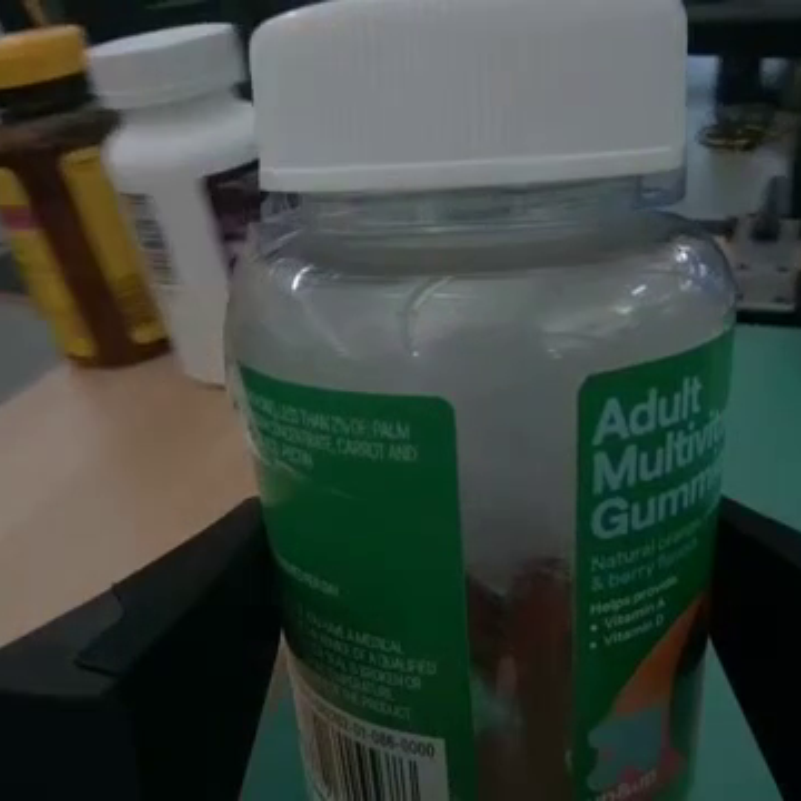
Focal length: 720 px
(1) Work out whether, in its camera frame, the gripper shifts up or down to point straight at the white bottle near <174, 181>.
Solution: Up.
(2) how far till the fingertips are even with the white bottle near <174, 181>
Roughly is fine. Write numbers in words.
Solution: Seventeen centimetres.
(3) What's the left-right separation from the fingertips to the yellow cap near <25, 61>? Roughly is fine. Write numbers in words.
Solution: Sixteen centimetres to the left.
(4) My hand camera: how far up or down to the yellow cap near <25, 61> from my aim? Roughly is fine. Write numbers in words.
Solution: Nine centimetres up.
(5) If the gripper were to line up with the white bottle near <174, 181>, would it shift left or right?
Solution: Left.
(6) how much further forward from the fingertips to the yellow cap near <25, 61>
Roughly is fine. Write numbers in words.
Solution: Twenty centimetres.
